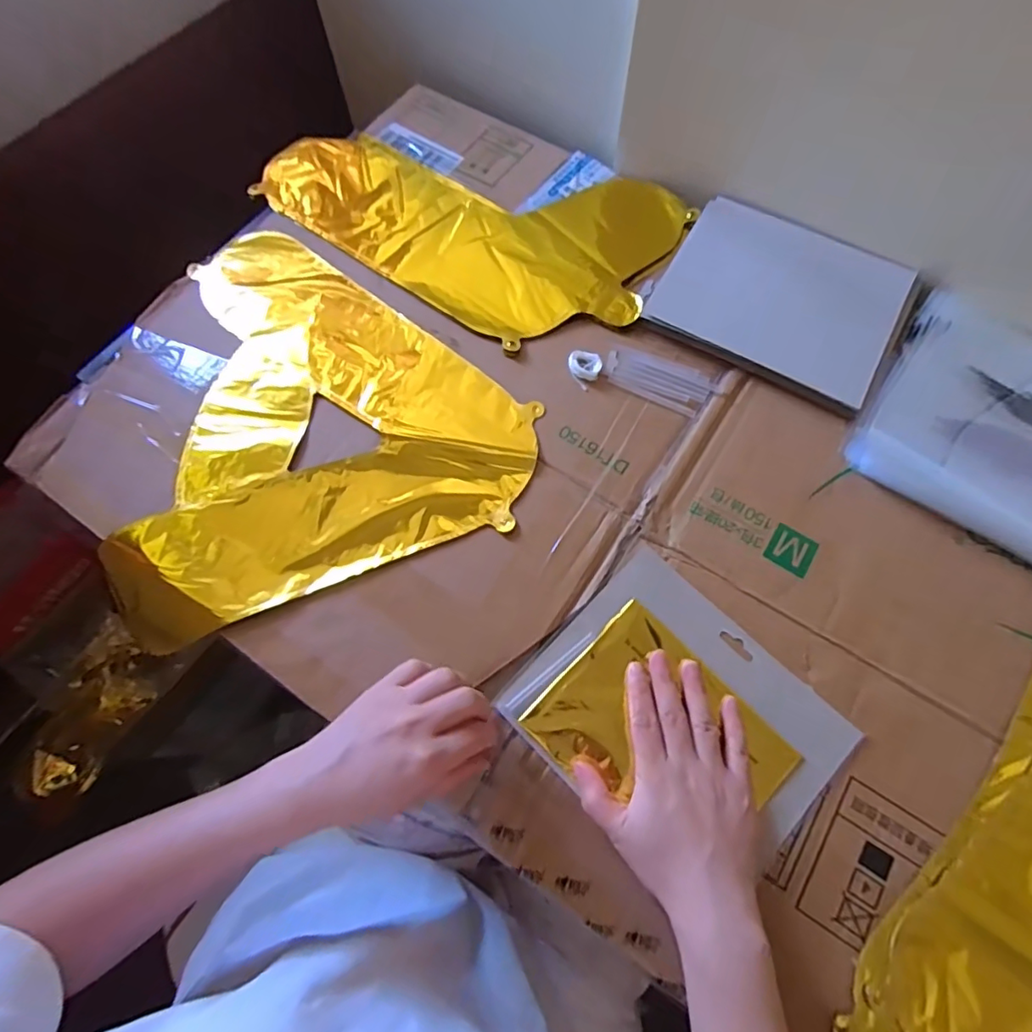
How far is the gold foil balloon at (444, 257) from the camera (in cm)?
54.8
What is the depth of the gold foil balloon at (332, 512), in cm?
48.4
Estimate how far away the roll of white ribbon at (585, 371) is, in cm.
47.9
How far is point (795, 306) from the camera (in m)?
0.490
